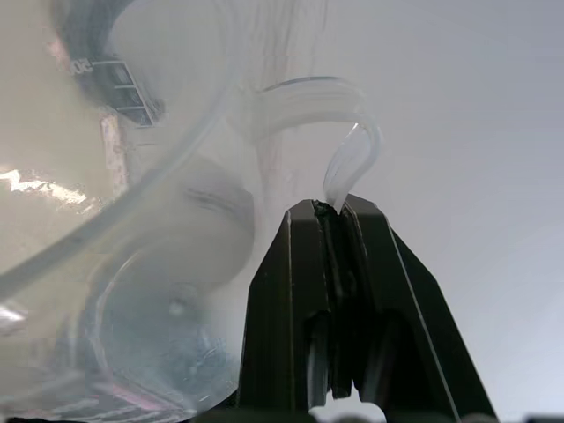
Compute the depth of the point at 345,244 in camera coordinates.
approx. 72 millimetres
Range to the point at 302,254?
approx. 67 millimetres
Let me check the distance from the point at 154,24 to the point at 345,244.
approx. 153 millimetres
